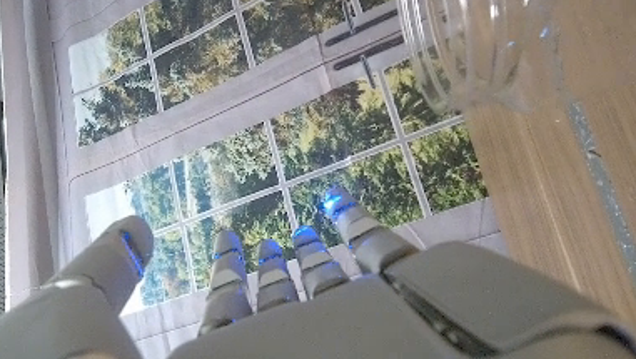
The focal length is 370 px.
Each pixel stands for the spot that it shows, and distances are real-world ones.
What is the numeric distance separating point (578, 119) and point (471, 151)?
0.267 metres

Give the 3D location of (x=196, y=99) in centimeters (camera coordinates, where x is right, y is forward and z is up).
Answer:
(-23.1, 68.8, 13.7)

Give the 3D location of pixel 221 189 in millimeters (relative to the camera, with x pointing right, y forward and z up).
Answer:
(-171, 635, -17)

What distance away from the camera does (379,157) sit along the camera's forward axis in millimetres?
607

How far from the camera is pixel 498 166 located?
50.7cm

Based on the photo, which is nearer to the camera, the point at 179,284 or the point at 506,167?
the point at 506,167

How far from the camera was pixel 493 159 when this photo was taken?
1.698 feet

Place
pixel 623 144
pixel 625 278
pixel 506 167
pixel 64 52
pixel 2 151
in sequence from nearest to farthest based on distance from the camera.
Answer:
pixel 623 144 → pixel 625 278 → pixel 506 167 → pixel 64 52 → pixel 2 151

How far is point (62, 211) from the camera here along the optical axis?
0.678 meters

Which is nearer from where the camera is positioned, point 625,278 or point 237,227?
point 625,278

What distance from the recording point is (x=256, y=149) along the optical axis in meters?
0.643

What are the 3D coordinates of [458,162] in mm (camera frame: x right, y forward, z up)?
(198, 589, 19)

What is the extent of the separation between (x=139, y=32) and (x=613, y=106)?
764 millimetres

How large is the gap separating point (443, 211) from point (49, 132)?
30.48 inches

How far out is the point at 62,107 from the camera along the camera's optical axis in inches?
29.15

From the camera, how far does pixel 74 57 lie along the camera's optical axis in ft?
2.523

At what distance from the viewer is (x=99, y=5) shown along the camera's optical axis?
79.0cm

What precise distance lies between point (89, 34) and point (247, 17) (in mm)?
371

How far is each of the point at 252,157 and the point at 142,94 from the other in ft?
0.894

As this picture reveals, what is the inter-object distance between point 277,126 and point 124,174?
0.311 m

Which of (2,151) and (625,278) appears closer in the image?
(625,278)

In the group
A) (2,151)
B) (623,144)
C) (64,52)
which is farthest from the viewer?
(2,151)

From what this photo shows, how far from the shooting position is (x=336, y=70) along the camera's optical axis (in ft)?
2.130
